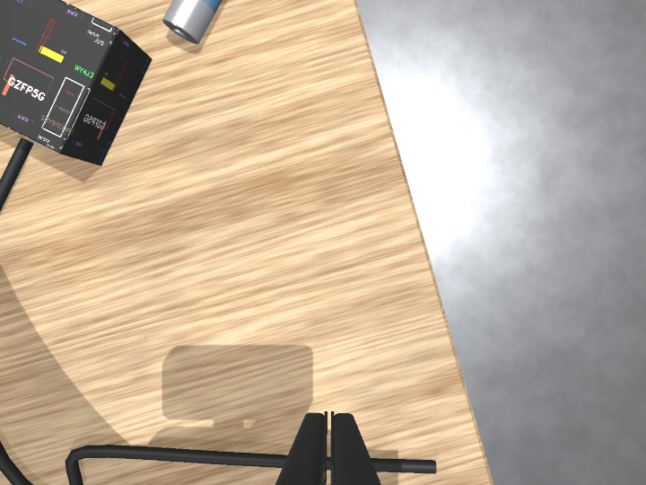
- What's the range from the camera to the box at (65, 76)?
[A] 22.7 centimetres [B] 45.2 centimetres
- A
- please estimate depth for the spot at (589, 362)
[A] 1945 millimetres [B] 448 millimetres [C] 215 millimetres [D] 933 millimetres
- D
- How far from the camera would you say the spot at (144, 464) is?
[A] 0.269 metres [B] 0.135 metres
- A
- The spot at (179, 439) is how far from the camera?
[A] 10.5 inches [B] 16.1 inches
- A
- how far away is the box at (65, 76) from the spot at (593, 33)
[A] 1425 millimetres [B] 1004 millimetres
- B
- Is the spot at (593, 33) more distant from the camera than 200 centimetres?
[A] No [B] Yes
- A
